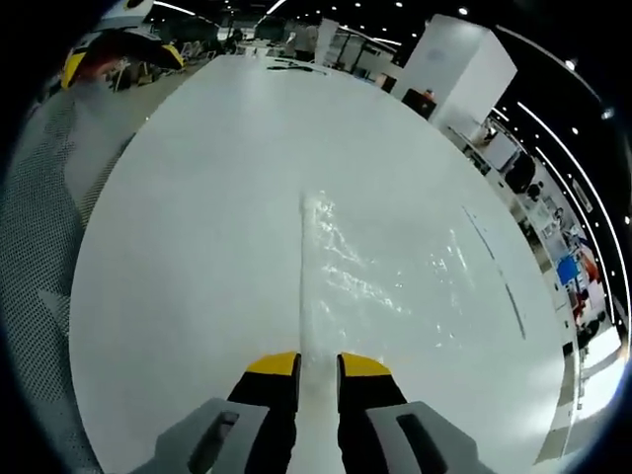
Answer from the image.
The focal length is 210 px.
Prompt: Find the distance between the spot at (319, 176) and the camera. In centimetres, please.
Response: About 22.5 centimetres.

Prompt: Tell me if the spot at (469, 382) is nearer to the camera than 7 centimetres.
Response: No.

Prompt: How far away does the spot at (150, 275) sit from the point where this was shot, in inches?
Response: About 4.5 inches.

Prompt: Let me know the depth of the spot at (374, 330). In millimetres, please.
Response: About 147 millimetres.

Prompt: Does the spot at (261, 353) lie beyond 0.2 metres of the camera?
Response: No.

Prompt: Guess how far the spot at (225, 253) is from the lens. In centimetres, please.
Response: About 14.3 centimetres.

